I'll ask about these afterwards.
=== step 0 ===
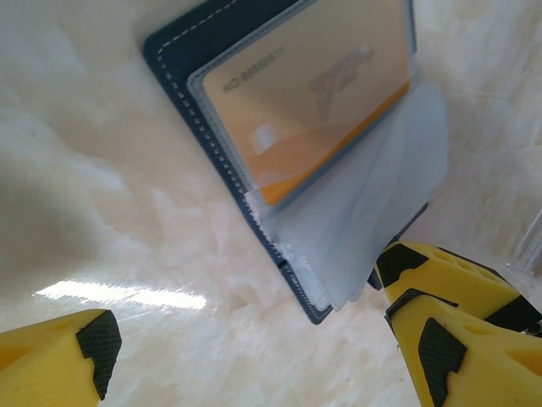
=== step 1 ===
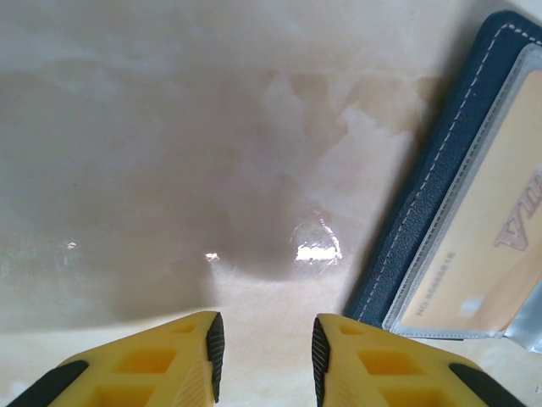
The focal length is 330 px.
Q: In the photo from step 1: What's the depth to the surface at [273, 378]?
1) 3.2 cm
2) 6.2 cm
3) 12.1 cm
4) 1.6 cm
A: 3) 12.1 cm
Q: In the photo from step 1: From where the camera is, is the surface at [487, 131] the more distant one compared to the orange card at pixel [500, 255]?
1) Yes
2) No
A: 2) No
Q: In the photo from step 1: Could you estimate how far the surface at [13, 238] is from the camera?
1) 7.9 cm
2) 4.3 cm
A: 1) 7.9 cm
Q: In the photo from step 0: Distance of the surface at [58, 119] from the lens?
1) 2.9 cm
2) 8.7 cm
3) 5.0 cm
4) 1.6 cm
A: 2) 8.7 cm
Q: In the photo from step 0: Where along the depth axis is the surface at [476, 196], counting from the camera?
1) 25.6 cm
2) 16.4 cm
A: 1) 25.6 cm
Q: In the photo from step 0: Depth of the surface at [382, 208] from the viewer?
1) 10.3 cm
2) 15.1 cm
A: 2) 15.1 cm
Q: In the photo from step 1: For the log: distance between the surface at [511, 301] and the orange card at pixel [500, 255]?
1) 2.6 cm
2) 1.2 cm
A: 1) 2.6 cm
